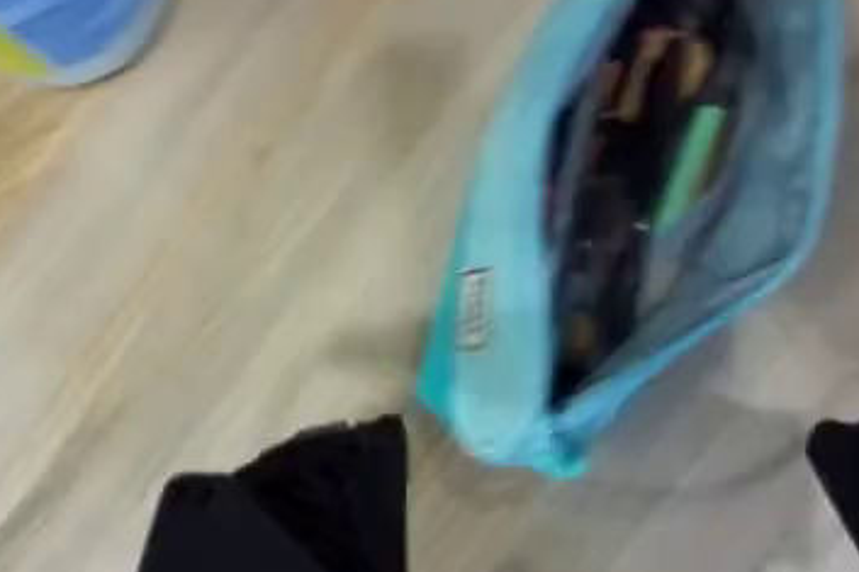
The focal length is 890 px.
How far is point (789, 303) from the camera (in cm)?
38.0
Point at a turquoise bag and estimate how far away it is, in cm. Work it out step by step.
Location: (748, 234)
Opposite edges: (481, 159), (810, 247)
Apparent size = √((810 - 481)² + (247 - 159)²) = 341 px
Actual size ≈ 13.0 cm
Depth = focal length · actual size / apparent size = 890 · 13.0 / 341 = 33.9 cm
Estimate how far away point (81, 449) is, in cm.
41.4
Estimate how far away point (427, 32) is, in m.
0.404
